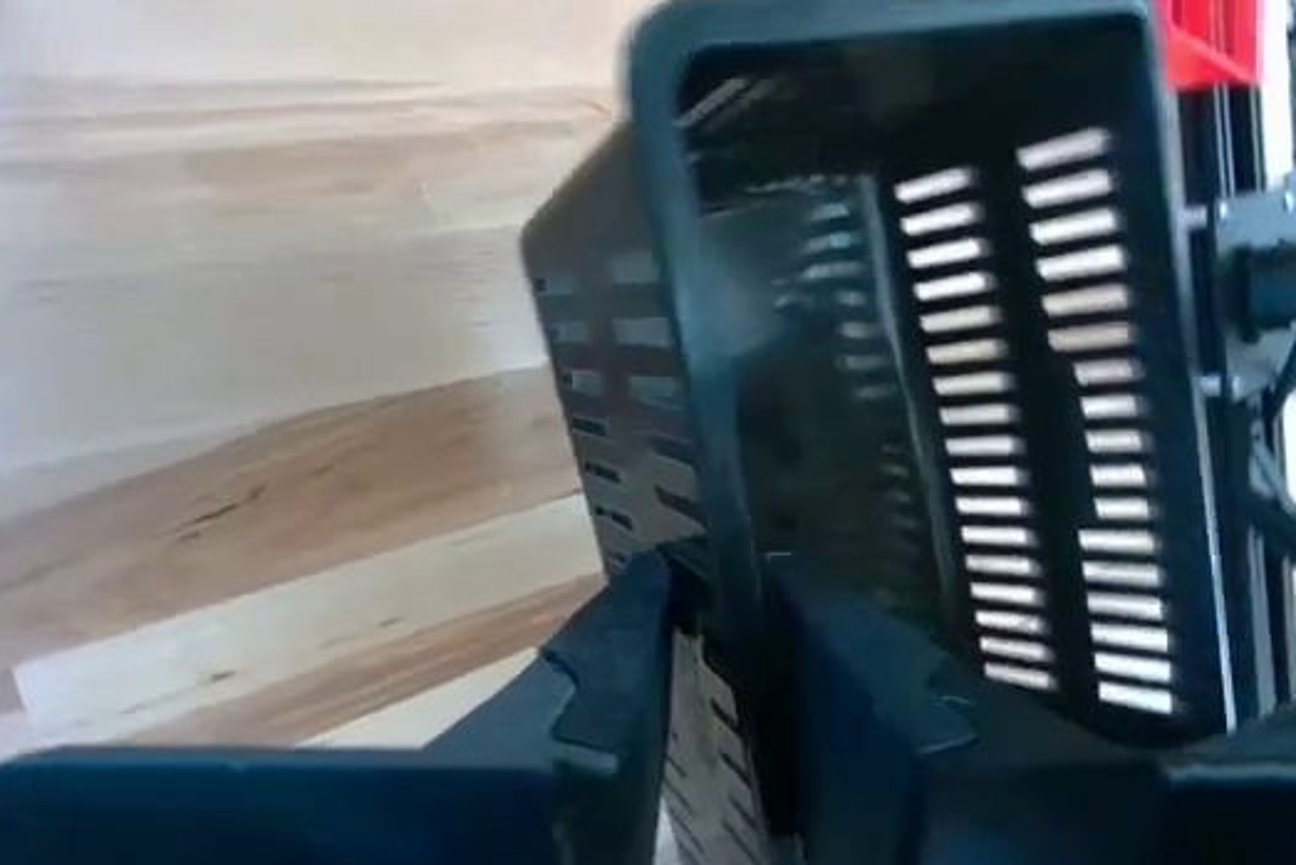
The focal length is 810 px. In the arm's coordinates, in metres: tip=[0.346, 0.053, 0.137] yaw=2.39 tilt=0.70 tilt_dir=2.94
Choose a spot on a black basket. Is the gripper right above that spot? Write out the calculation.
Black basket: at (853, 259)
Going straight down, the gripper lands at: (387, 518)
Error right in the picture ≈ 0.071 m
Error up in the picture ≈ 0.063 m
Picture right, in the arm's axes = (cos(yaw), sin(yaw)) = (cos(2.39), sin(2.39)) = (-0.731, 0.683)
Picture up, in the arm's axes = (-sin(yaw), cos(yaw)) = (-0.683, -0.731)
Move = error right × picture right + error up × picture up = 0.071 × (-0.731, 0.683) + 0.063 × (-0.683, -0.731) = (-0.095, 0.002) m
New position = tip + move = (0.346, 0.053) + (-0.095, 0.002) = (0.251, 0.055) m
Distance to move = √((-0.095)² + 0.002²) = 0.095 m
Lined up (within 0.02 m)? 0.095 ≥ 0.02, so no
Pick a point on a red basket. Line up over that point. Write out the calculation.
Red basket: at (1193, 48)
Going straight down, the gripper lands at: (387, 518)
Error right in the picture ≈ 0.380 m
Error up in the picture ≈ 0.221 m
Picture right, in the arm's axes = (cos(yaw), sin(yaw)) = (cos(2.39), sin(2.39)) = (-0.731, 0.683)
Picture up, in the arm's axes = (-sin(yaw), cos(yaw)) = (-0.683, -0.731)
Move = error right × picture right + error up × picture up = 0.380 × (-0.731, 0.683) + 0.221 × (-0.683, -0.731) = (-0.429, 0.098) m
New position = tip + move = (0.346, 0.053) + (-0.429, 0.098) = (-0.083, 0.151) m
Distance to move = √((-0.429)² + 0.098²) = 0.440 m
Lined up to begin with (within 0.02 m)? 0.440 ≥ 0.02, so no
